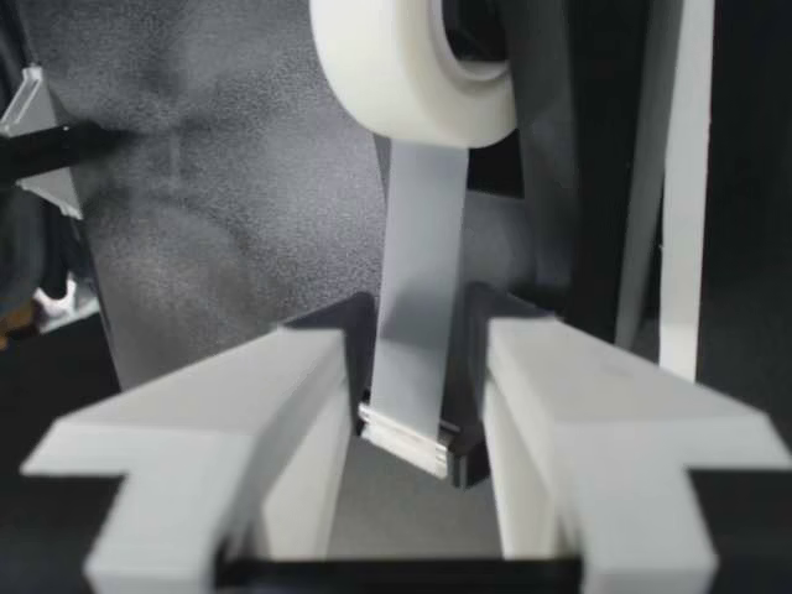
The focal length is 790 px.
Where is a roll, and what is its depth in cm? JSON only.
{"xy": [391, 67], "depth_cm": 13.0}
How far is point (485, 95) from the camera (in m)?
0.145
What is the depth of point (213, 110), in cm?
28.1
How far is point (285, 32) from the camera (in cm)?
23.7
